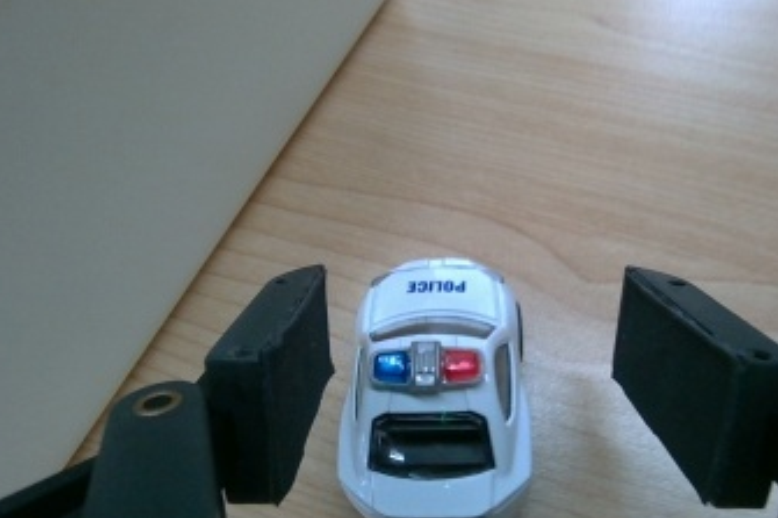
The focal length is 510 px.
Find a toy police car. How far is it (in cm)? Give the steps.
Position in the image: (435, 451)
Edge pixels: (347, 400), (526, 400)
Size in the image = 526 - 347 = 179 px
True size ≈ 3.8 cm
Depth = focal length × true size / size in the image = 510 × 3.8 / 179 = 10.8 cm
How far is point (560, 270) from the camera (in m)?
0.14
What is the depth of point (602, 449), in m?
0.12
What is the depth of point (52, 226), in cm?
10.3
